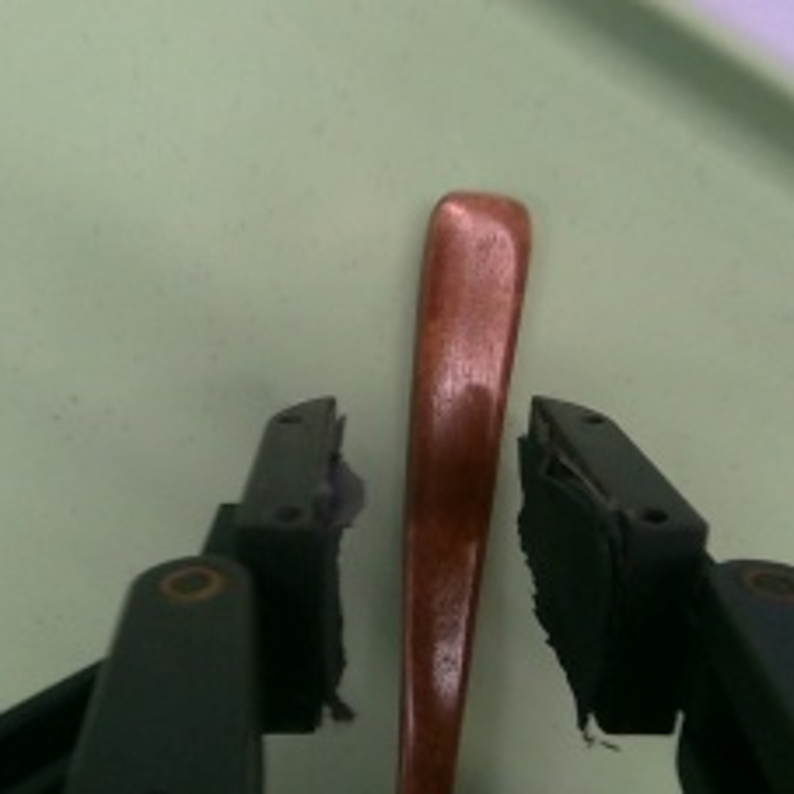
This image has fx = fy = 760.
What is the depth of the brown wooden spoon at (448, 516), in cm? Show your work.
Physical span ≈ 1.4 cm
Edges: (405, 511), (489, 522)
Span in the image = √((489 − 405)² + (522 − 511)²) = 85 px
Depth = focal length × physical span ÷ span in the image = 760 × 1.4 ÷ 85 = 12.5 cm
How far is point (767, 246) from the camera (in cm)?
11.7
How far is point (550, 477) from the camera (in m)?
0.090
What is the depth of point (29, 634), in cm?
13.8
